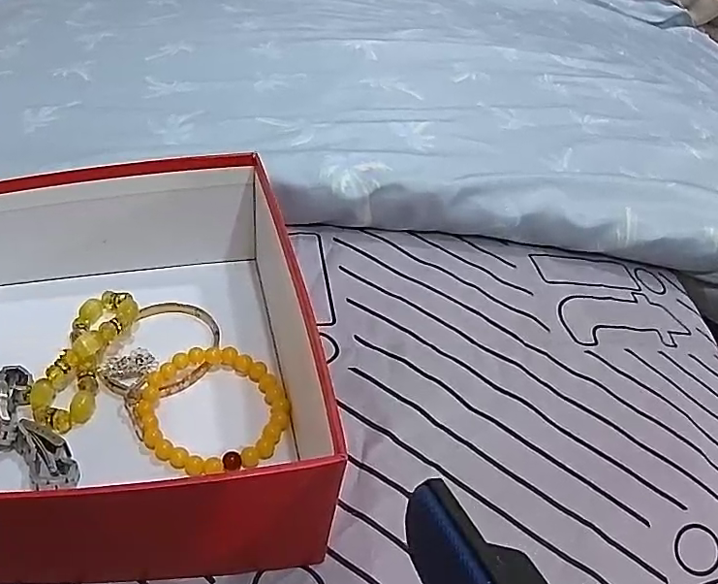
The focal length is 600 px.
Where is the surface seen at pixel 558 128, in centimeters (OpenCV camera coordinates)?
(16.2, -12.7, 44.6)

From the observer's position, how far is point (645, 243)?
1.180ft

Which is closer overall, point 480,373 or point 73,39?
point 480,373

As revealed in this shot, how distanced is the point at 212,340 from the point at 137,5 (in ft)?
1.783

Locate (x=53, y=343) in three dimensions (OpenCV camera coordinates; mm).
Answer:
(-145, 24, 261)

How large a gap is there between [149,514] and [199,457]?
75mm

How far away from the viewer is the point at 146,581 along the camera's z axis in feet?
0.595

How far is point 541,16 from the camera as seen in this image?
759mm

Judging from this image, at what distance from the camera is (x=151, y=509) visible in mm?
149

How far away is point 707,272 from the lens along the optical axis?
372 millimetres

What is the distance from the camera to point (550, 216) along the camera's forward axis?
35.2cm

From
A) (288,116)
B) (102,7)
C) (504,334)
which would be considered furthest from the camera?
(102,7)

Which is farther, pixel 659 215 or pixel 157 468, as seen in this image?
pixel 659 215

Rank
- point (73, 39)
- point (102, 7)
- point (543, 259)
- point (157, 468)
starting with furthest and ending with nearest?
point (102, 7), point (73, 39), point (543, 259), point (157, 468)

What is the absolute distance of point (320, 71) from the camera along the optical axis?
1.552 ft

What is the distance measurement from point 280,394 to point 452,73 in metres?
0.367

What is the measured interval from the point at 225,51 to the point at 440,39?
0.229 meters

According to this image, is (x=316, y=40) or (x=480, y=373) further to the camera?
(x=316, y=40)

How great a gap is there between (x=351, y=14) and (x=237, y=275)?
446 millimetres

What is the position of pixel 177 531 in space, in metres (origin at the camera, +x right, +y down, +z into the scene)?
(-0.051, 0.070, 0.161)

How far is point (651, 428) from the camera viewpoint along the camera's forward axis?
0.865 ft

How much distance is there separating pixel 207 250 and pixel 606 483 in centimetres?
23.0

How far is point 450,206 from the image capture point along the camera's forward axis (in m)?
0.345
